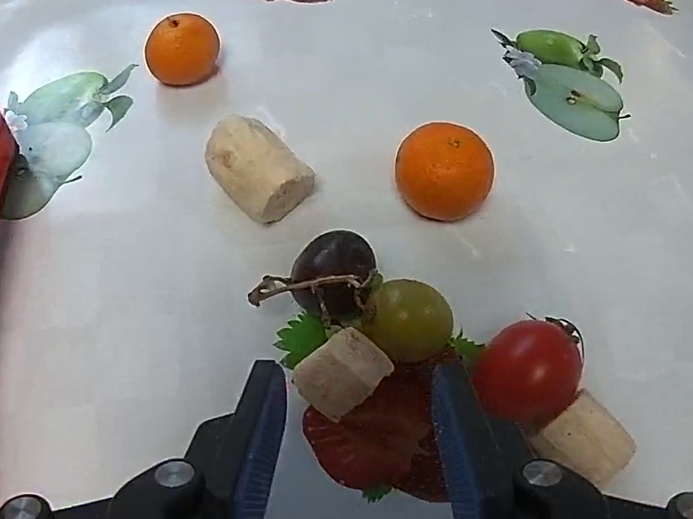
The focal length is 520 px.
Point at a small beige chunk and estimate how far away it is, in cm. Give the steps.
Position in the image: (343, 370)
Edges: (308, 402), (374, 344)
Apparent size = √((374 − 308)² + (402 − 344)²) = 88 px
Physical size ≈ 2.5 cm
Distance from the camera = focal length × physical size / apparent size = 520 × 2.5 / 88 = 14.8 cm
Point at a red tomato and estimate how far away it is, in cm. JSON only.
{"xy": [525, 368], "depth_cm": 13.8}
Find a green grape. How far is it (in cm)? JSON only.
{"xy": [409, 319], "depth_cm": 15.1}
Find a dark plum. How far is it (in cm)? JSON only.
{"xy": [335, 267], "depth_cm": 15.6}
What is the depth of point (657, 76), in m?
0.27
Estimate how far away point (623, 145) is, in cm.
23.1
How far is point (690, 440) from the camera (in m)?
0.15
